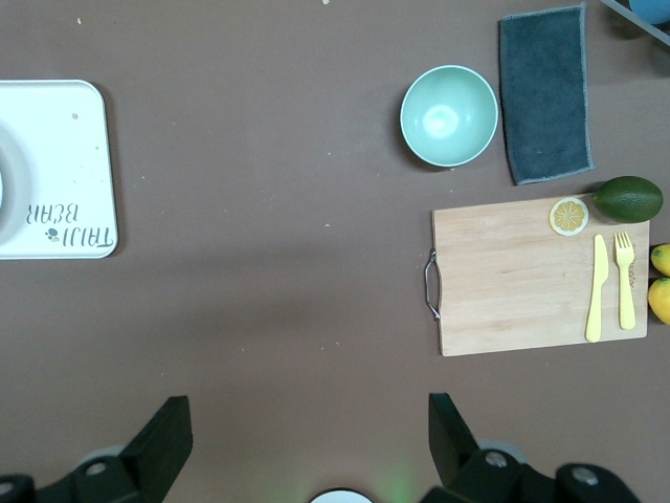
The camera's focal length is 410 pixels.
Is the claim 'the plate at (57, 210) is not on the right side of the photo' correct?
(A) yes
(B) no
A
If a grasp were aimed at the exact centre of this view, on which side of the mint-green bowl at (450, 104) would the gripper close, left or right?
(A) right
(B) left
B
